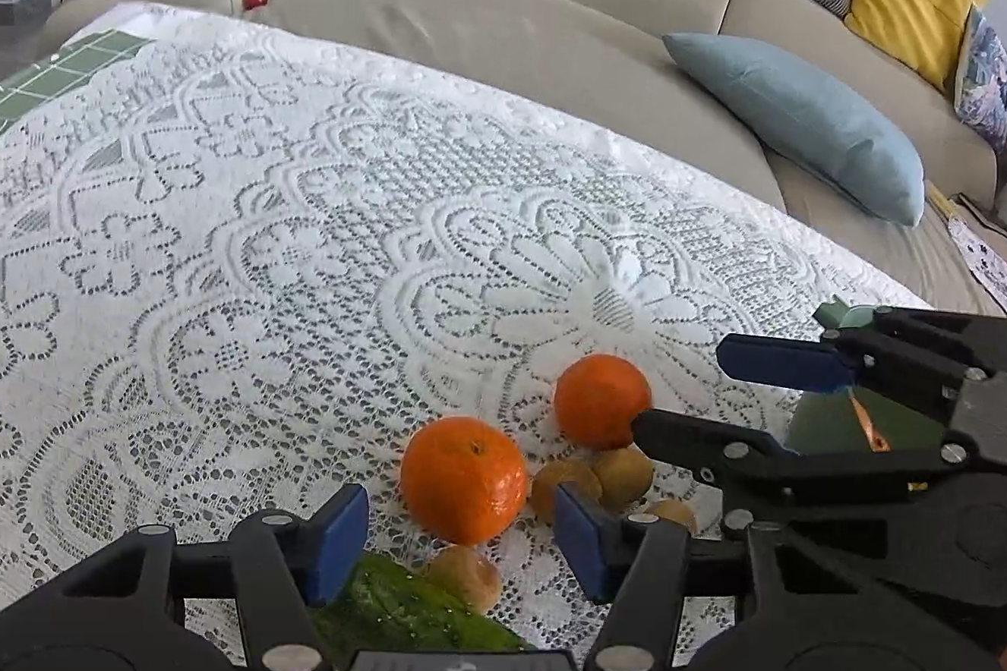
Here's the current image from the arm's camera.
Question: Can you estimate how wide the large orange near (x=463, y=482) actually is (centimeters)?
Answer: 4.5

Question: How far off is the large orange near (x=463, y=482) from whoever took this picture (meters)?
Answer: 0.185

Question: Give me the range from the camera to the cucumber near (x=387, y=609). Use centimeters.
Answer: 14.7

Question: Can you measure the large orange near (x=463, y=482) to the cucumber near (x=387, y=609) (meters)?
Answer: 0.053

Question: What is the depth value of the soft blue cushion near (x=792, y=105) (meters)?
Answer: 0.628

